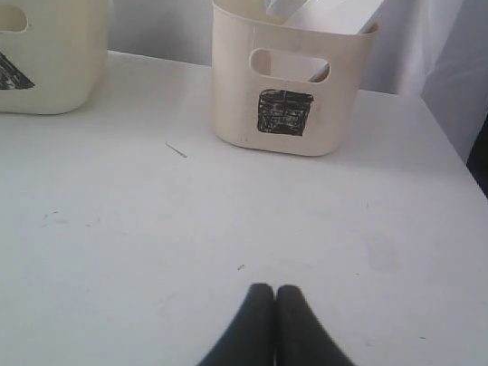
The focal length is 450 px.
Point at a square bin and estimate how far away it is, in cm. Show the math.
Pixel: (288, 97)
Endpoints: (213, 62), (355, 97)
Apparent size = sqrt((355 - 213)^2 + (97 - 62)^2) = 146 px
True size: about 15.0 cm
Depth = focal length * true size / apparent size = 450 * 15.0 / 146 = 46.2 cm
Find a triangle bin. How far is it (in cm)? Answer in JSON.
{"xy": [37, 60], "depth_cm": 47.3}
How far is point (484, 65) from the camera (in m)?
0.732
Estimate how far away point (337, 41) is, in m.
0.396
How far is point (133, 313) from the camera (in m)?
0.315
